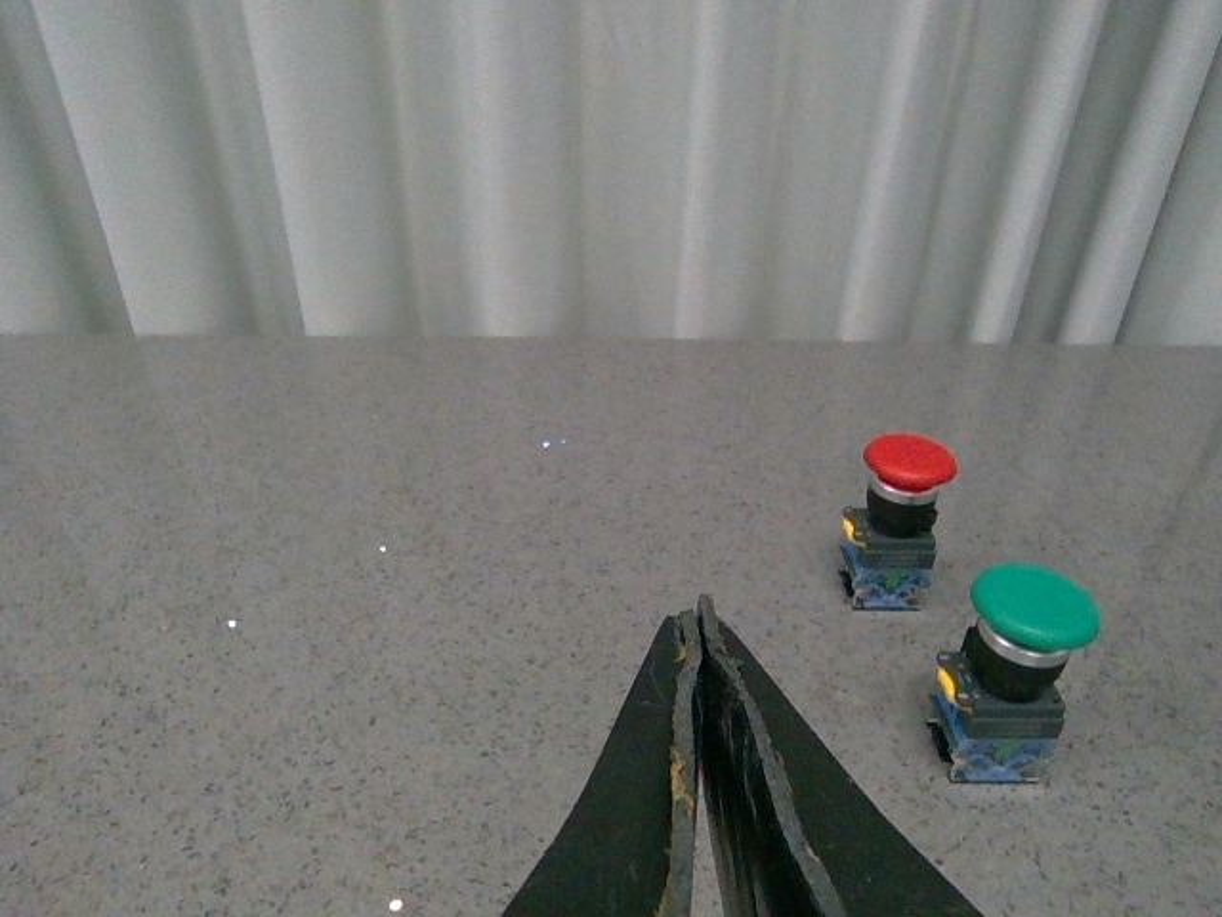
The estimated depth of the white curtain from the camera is 58.8cm.
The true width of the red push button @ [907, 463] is 3.7cm.
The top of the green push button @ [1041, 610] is 7.5cm above the work surface.
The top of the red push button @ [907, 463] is 7.7cm above the work surface.
